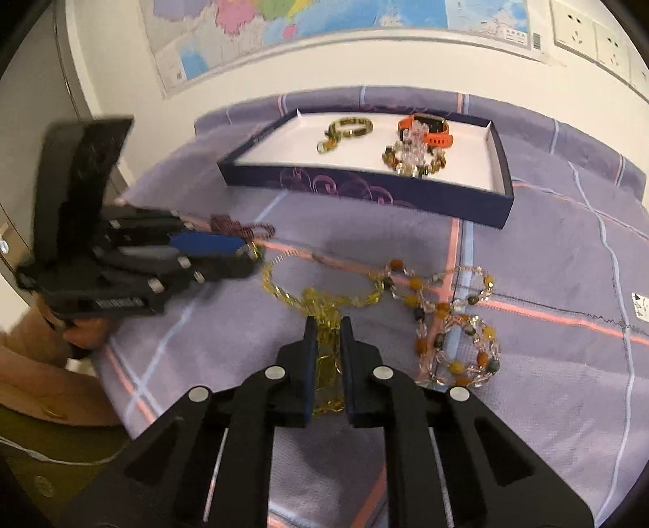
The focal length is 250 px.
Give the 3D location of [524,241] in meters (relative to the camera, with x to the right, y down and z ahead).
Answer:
(0.153, -0.016, 0.148)

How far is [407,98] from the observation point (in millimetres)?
328

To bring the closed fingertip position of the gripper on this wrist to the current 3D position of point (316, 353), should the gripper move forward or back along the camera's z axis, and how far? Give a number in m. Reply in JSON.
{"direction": "back", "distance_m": 0.041}

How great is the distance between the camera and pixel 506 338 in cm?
11.0

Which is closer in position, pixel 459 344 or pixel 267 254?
pixel 459 344

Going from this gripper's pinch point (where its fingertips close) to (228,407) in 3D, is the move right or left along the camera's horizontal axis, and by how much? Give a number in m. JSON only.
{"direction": "left", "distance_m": 0.030}

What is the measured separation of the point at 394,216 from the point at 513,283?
4.12 inches

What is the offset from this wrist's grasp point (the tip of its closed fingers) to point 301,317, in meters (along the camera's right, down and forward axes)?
(-0.017, -0.003, 0.019)

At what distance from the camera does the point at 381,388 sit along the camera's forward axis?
68 millimetres

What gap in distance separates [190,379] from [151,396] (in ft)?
0.129

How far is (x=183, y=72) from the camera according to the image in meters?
0.455

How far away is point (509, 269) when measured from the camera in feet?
0.449

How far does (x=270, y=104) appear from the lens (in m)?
0.439

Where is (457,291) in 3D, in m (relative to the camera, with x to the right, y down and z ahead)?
(0.080, 0.018, 0.137)

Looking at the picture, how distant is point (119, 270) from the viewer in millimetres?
106

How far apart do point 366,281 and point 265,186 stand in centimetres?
16.2

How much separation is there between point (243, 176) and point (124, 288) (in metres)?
0.194

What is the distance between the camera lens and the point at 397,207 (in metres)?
0.196

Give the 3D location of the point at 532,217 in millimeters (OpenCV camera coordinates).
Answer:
(181, -39, 160)

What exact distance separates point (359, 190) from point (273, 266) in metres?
0.095

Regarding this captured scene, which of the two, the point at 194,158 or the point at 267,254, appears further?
the point at 194,158

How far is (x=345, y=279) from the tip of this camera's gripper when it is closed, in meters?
0.042

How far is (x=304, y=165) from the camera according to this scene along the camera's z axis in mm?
209

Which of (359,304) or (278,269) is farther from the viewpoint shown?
(278,269)

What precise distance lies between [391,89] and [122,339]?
1.624 feet

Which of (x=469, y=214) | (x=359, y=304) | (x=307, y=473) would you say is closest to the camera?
(x=307, y=473)

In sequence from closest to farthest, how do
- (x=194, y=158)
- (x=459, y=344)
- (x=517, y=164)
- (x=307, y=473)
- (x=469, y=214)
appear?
(x=307, y=473)
(x=459, y=344)
(x=469, y=214)
(x=517, y=164)
(x=194, y=158)
